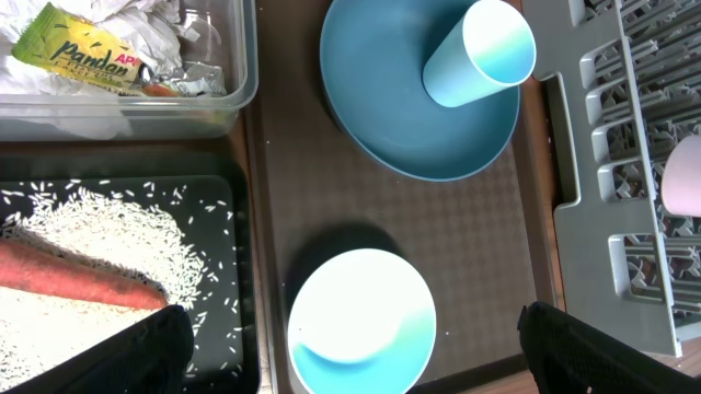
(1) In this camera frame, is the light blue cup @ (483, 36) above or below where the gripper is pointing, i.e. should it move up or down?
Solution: Up.
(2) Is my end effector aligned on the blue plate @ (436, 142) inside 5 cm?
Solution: No.
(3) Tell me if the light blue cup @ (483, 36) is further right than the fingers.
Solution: Yes.
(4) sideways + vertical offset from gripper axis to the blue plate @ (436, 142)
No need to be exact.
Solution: Right by 8 cm / down by 4 cm.
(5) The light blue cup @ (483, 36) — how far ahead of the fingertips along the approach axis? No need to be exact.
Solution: Around 29 cm.
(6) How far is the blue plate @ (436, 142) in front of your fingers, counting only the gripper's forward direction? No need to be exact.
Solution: Around 28 cm.
